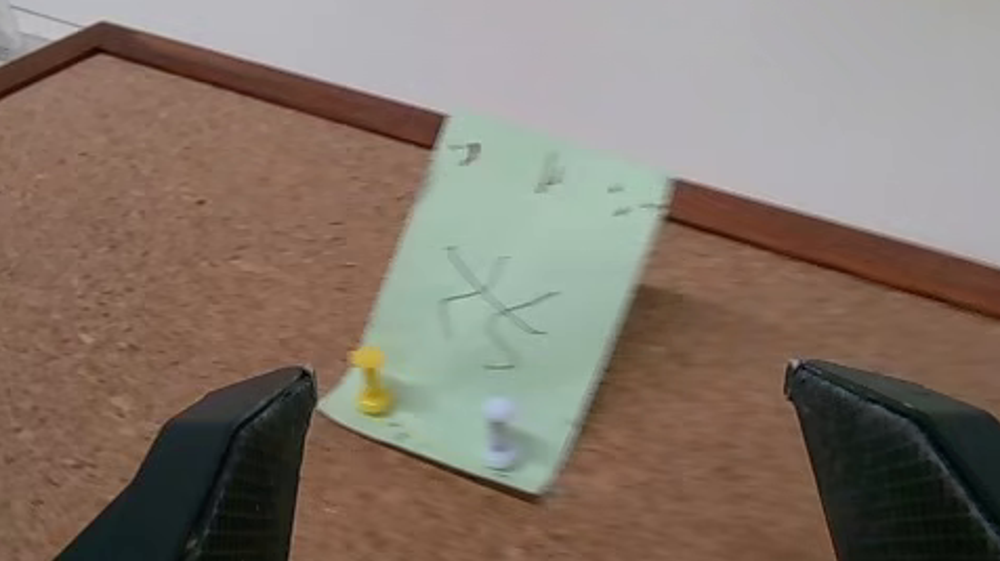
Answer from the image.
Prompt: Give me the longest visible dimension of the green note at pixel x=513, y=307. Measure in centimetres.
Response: About 7.1 cm, I think.

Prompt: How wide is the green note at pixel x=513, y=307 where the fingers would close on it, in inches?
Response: Probably around 2.0 in.

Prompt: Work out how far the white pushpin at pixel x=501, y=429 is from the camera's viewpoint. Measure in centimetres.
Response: It's roughly 16.1 cm from the lens.

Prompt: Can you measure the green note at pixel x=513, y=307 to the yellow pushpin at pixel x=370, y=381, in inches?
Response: About 1.3 in apart.

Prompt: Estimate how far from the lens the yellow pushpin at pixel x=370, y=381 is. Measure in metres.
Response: It's about 0.164 m away.

